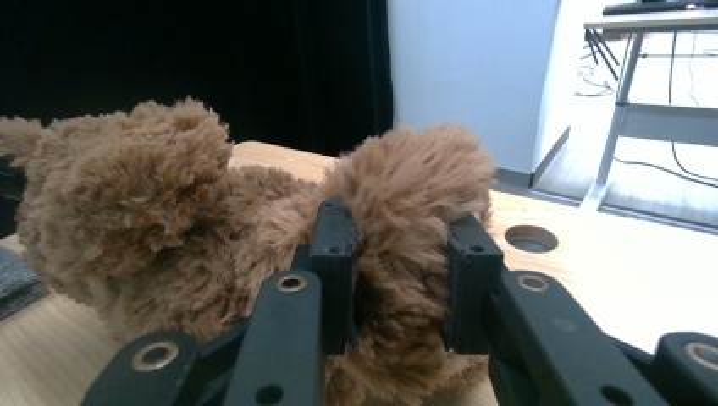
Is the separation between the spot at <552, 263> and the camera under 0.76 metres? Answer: yes
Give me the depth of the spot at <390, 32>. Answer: 1.77 metres
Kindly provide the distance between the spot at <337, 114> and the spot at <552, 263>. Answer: 1.58 metres
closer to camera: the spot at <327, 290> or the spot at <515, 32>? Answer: the spot at <327, 290>
